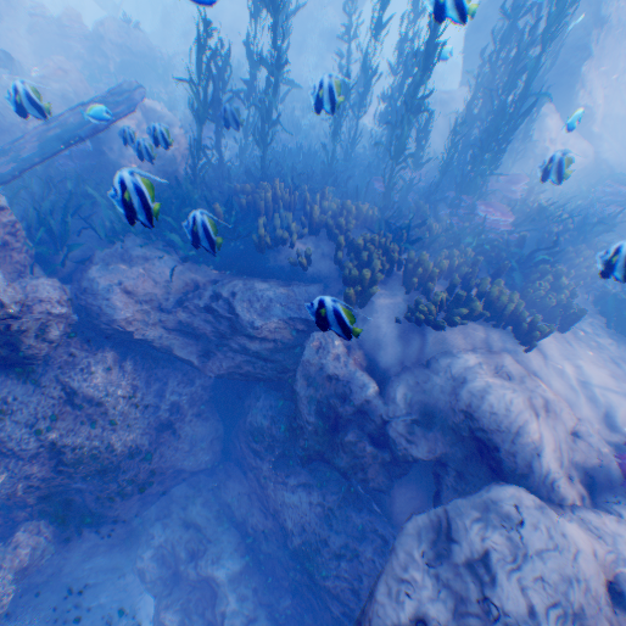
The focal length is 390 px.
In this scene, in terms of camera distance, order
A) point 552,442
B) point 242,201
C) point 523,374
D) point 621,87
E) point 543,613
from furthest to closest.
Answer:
1. point 621,87
2. point 242,201
3. point 523,374
4. point 552,442
5. point 543,613

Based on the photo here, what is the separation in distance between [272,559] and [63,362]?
6.17 m

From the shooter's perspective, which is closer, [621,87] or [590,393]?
[590,393]

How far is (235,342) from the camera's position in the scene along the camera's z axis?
7.31m

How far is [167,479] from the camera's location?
29.0 feet

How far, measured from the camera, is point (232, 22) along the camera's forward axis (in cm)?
3007

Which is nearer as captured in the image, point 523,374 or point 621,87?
point 523,374

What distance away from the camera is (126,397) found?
7.55m

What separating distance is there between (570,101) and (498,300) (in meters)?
12.3

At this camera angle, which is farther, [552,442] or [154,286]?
[154,286]

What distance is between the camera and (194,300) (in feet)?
24.6

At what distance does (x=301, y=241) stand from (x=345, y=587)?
676 cm

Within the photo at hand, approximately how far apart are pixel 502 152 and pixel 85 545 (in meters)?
13.6

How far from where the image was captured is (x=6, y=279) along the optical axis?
17.3 feet

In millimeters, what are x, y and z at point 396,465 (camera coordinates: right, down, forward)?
(1439, 2690, 6819)

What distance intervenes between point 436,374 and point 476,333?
1235 millimetres

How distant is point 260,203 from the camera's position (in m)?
8.96

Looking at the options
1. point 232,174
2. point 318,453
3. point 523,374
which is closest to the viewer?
point 523,374

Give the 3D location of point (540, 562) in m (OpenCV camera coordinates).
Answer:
(2.51, 2.77, 4.37)

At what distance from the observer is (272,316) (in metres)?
7.29

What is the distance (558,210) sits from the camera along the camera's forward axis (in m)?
11.1

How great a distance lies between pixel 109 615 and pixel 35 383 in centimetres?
829

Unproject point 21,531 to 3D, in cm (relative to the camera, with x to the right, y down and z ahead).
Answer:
(-545, 409, 678)
